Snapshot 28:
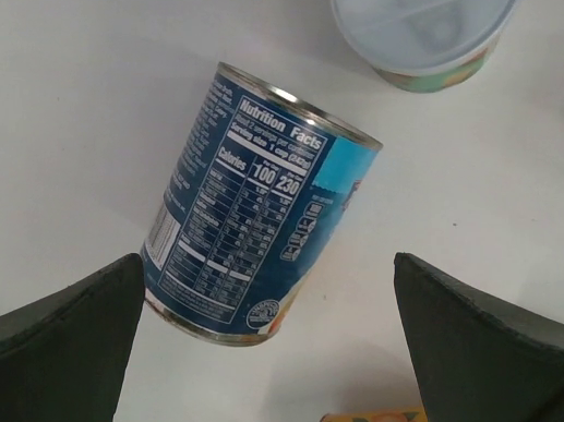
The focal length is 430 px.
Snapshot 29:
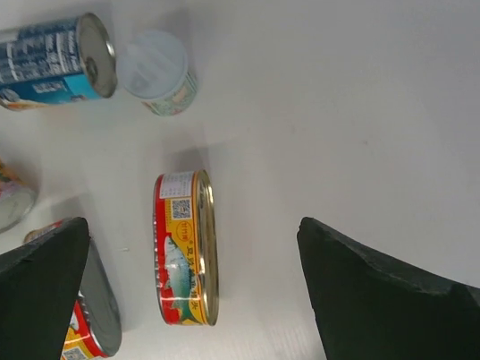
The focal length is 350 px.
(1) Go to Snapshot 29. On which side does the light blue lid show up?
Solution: left
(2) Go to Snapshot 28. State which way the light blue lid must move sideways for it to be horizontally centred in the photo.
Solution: left
